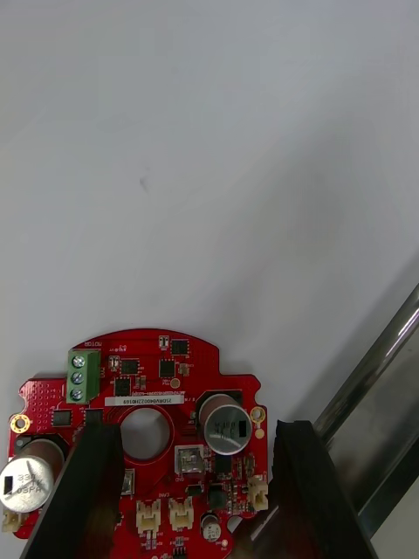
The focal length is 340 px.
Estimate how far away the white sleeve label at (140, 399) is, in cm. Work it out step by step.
Physical span ≈ 2.8 cm
Endpoints: (105, 400), (183, 399)
Apparent span = sqrt((183 - 105)^2 + (400 - 399)^2) = 78 px
Depth = focal length * physical span / apparent span = 340 * 2.8 / 78 = 12.2 cm
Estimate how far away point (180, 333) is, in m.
0.128
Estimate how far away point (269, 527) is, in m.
0.125
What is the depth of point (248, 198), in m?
0.131
